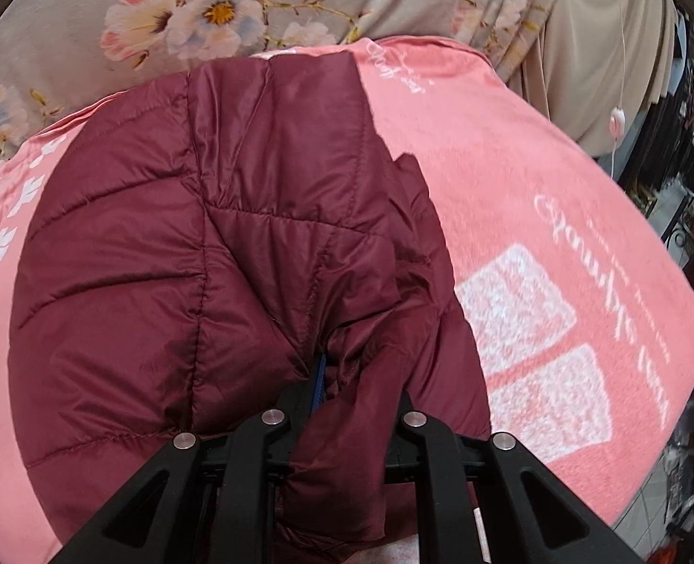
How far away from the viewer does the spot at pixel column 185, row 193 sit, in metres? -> 0.12 metres.
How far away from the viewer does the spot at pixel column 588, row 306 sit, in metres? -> 0.19 metres.
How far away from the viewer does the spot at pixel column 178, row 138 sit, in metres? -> 0.12 metres.
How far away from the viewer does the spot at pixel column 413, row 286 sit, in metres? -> 0.12 metres.
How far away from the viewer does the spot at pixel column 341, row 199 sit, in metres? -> 0.11 metres.
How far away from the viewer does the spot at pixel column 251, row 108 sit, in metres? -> 0.11 metres.
